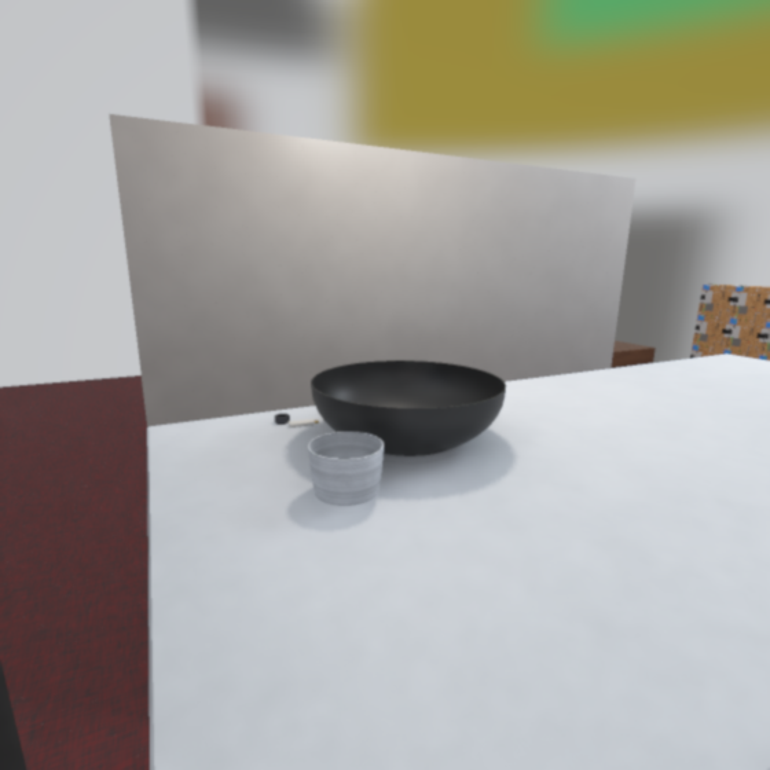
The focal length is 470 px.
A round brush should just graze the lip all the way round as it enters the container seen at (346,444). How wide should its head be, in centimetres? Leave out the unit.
6.9
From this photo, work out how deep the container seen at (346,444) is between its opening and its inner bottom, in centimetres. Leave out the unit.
4.2
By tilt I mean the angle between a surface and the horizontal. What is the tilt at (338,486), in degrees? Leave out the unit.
83
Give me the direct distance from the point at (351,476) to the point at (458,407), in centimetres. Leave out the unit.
13.7
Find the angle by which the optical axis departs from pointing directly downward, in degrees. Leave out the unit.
75
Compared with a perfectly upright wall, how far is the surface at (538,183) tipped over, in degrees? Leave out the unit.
0
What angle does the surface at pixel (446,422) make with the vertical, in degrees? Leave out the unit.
12
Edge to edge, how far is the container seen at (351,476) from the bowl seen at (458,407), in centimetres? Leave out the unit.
1.3
